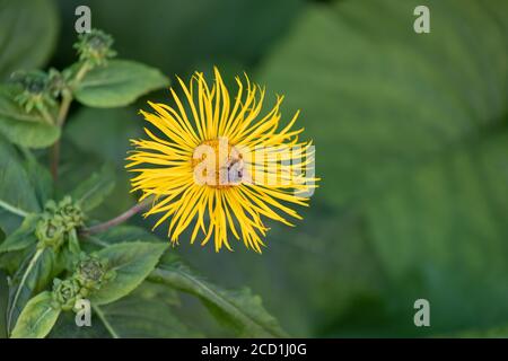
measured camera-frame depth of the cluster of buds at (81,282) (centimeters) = 44
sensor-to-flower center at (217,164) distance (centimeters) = 46
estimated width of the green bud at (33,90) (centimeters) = 2
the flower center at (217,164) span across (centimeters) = 2
